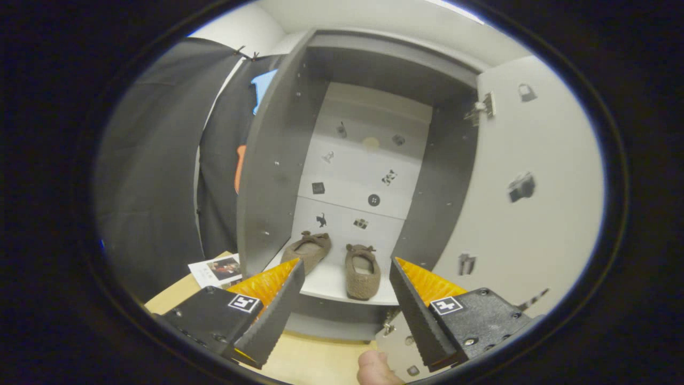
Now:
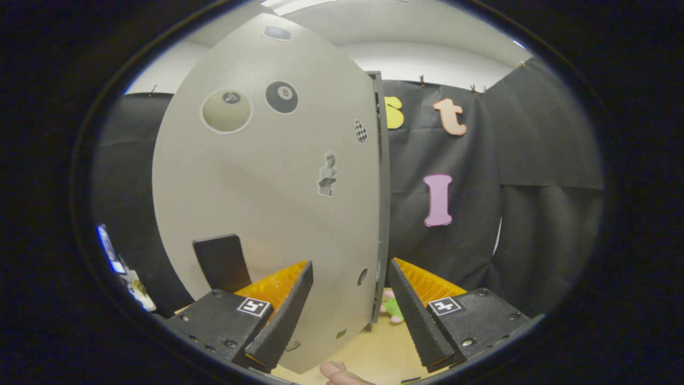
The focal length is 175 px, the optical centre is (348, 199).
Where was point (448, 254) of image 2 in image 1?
hidden
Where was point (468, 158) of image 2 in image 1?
hidden
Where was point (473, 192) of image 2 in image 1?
hidden
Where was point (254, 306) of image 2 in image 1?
on the gripper
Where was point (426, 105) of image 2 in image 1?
hidden
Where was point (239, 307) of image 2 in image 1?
on the gripper
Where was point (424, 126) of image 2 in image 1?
hidden
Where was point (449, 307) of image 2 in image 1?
on the gripper
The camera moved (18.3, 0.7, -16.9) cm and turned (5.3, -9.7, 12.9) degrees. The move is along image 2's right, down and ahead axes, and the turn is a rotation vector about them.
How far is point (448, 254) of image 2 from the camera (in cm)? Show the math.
Match in image 1: hidden, so can't triangulate
Depth by eye ~ 86.7 cm
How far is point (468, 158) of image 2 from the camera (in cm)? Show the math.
Match in image 1: hidden, so can't triangulate
Depth by eye ~ 78.9 cm
